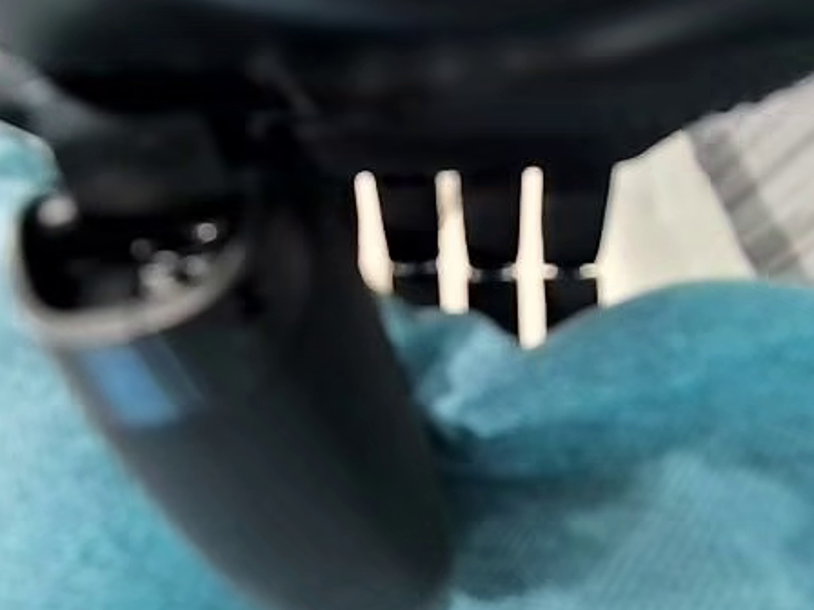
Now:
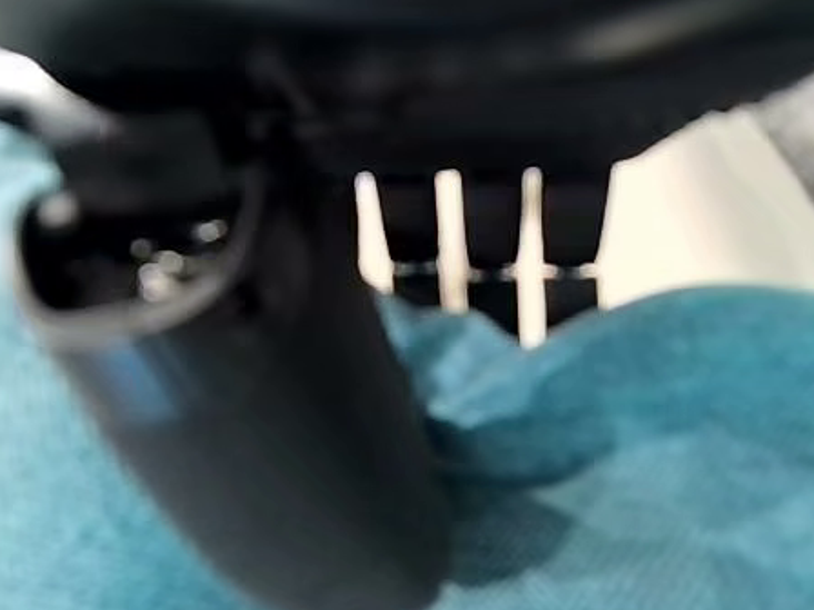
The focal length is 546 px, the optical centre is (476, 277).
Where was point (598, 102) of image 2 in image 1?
on the gripper
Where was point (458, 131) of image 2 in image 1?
on the gripper
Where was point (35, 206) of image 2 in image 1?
on the gripper
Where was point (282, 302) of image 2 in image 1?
on the gripper
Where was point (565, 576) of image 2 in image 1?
moved
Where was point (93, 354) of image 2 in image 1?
on the gripper
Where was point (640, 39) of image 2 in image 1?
on the gripper
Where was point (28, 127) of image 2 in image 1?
on the gripper
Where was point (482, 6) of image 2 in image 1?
on the gripper
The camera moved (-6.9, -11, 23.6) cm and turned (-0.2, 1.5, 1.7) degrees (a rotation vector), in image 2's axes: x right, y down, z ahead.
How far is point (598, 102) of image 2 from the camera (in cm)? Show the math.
Same point in image 1: it moves with the camera, so can't triangulate
Estimated depth ~ 5.8 cm
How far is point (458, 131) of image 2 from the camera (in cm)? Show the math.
Same point in image 1: it moves with the camera, so can't triangulate
Estimated depth ~ 6.0 cm
